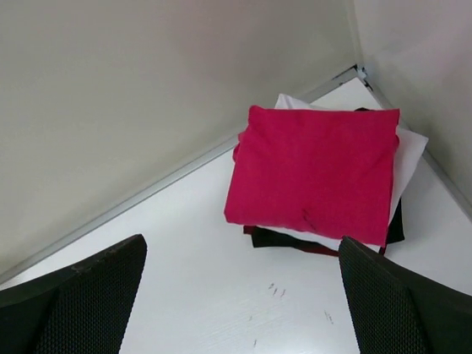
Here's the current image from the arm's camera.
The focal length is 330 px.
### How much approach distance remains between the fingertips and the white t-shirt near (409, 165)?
roughly 22.6 cm

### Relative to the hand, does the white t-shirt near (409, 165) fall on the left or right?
right

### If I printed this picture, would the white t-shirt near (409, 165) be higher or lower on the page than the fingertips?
higher

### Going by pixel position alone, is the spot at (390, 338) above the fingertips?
no

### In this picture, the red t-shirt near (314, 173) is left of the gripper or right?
right

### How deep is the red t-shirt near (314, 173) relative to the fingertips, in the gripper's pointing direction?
roughly 21.8 cm

